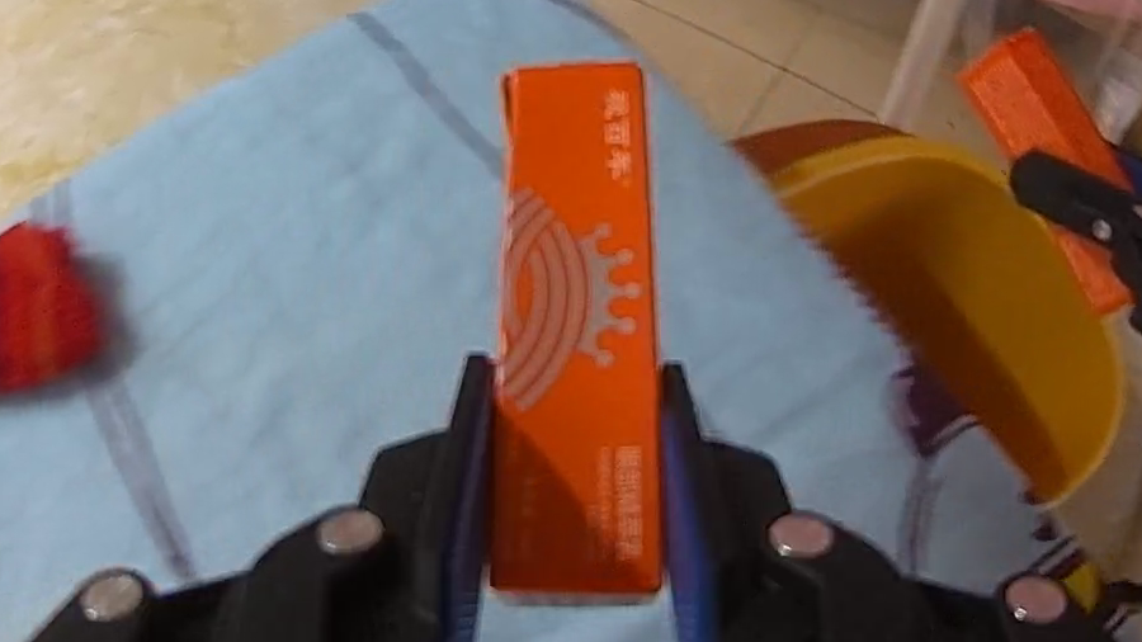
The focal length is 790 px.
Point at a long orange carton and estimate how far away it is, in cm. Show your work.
Position in the image: (576, 368)
Edges: (501, 331), (655, 331)
Size in pixels = 655 - 501 = 154 px
True size ≈ 2.3 cm
Depth = focal length × true size / size in pixels = 790 × 2.3 / 154 = 11.8 cm
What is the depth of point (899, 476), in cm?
21.9
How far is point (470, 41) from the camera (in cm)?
31.6
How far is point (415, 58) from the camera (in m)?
0.311
